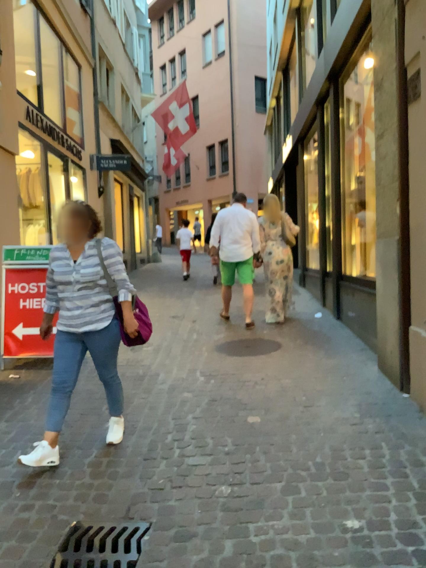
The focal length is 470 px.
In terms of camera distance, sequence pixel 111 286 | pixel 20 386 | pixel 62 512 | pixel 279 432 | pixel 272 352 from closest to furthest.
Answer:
pixel 62 512 → pixel 111 286 → pixel 279 432 → pixel 20 386 → pixel 272 352

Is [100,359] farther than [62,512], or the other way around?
[100,359]

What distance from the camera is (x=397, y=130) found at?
3338 millimetres

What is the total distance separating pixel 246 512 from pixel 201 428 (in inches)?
39.0

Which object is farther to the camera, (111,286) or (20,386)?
(20,386)

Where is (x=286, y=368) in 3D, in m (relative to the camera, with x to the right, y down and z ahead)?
(0.68, 0.84, 4.38)

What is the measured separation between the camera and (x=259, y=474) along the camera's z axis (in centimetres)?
255

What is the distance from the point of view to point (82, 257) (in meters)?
2.85

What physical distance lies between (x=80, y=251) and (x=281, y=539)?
1.88 m

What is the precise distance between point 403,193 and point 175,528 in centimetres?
261

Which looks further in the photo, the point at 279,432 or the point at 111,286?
the point at 279,432

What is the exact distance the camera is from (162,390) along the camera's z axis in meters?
3.94

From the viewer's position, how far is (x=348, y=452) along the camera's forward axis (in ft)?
8.95

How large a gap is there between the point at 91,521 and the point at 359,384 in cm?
240

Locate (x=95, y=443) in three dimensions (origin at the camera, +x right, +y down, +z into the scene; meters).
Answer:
(-0.74, 1.06, 3.02)

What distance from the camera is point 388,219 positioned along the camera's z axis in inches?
138

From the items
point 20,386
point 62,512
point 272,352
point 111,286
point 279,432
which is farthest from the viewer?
point 272,352

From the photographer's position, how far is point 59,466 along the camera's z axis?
275 centimetres

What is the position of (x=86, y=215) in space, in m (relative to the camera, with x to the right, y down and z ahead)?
(-0.75, -0.37, 2.82)

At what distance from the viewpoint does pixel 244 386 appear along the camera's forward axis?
3.96m

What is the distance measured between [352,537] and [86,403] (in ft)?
7.51

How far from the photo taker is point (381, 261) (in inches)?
143

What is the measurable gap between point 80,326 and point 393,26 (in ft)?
9.38
